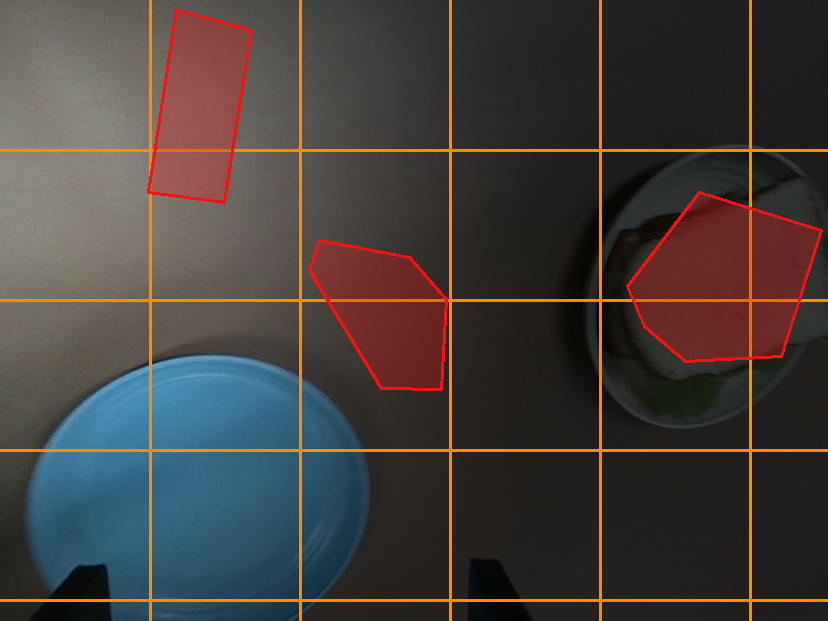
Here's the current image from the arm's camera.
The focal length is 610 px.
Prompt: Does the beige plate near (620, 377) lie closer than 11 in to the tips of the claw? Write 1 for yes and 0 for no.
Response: 0

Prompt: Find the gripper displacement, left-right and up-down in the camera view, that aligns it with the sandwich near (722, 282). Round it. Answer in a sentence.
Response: Aligning the claw with the sandwich near (722, 282) in the gripper frame takes 10 in to the right and 3 in up.

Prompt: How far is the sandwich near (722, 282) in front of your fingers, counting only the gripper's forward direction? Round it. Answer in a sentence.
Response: In the gripper's forward direction, the gap from the tips to the sandwich near (722, 282) measures 9 in.

